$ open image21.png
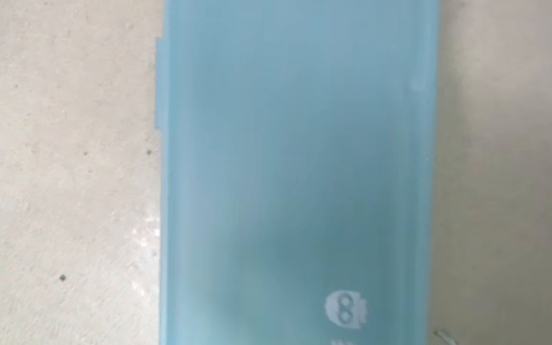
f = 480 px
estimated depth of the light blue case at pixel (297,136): 13.1 cm
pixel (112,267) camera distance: 16.8 cm
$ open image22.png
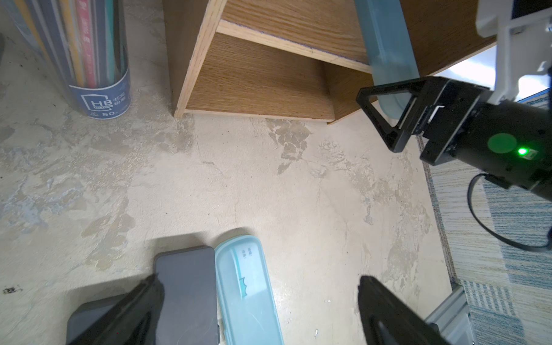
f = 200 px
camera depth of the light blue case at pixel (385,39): 23.3 cm
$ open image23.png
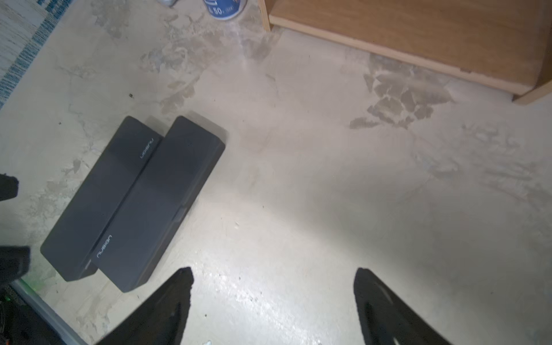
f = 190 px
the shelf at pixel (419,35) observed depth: 22.7 cm
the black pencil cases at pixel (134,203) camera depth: 23.9 cm
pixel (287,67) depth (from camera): 27.2 cm
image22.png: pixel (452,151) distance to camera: 20.0 cm
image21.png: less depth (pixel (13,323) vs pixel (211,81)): pixel (211,81)
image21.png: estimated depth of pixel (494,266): 13.4 cm
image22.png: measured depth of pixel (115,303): 19.8 cm
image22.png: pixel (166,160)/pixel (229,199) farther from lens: pixel (229,199)
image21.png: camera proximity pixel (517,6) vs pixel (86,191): pixel (517,6)
